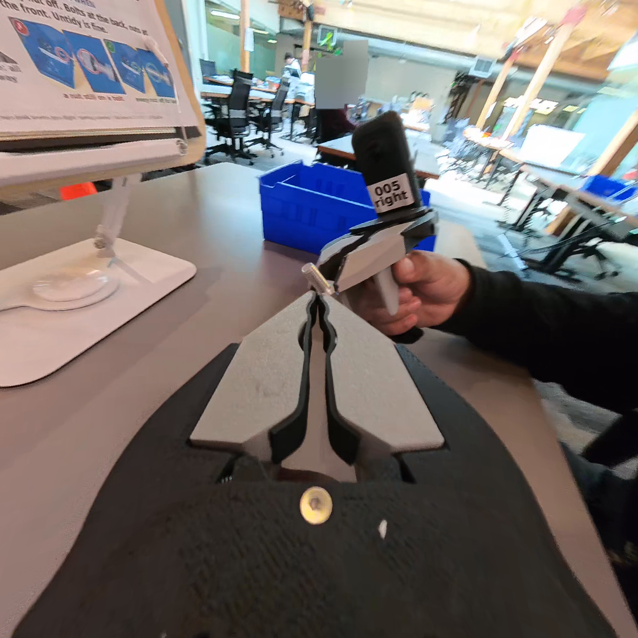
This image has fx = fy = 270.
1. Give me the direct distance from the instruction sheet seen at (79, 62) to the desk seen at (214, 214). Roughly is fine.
13 inches
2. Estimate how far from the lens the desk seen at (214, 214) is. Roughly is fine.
21 inches
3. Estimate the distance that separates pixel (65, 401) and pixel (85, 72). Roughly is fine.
10 inches
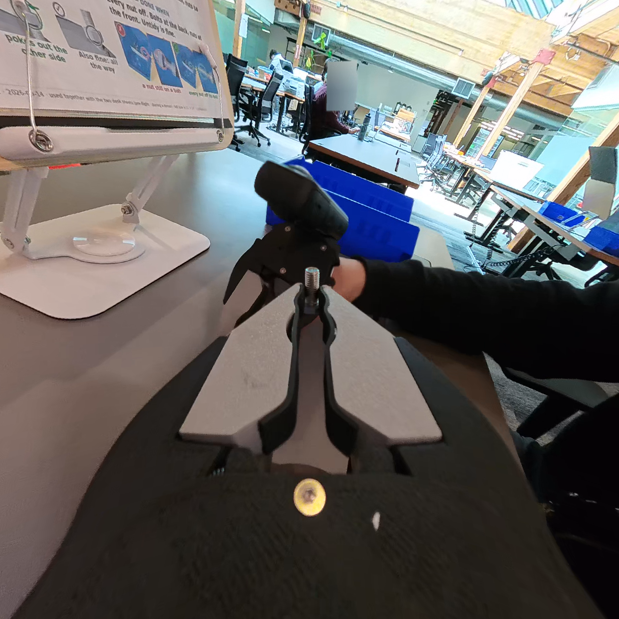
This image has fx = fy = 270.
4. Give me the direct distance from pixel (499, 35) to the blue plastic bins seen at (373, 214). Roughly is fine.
290 inches
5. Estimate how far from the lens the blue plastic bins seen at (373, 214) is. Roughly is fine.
18 inches
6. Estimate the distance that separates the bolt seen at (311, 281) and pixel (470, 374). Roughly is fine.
13 inches
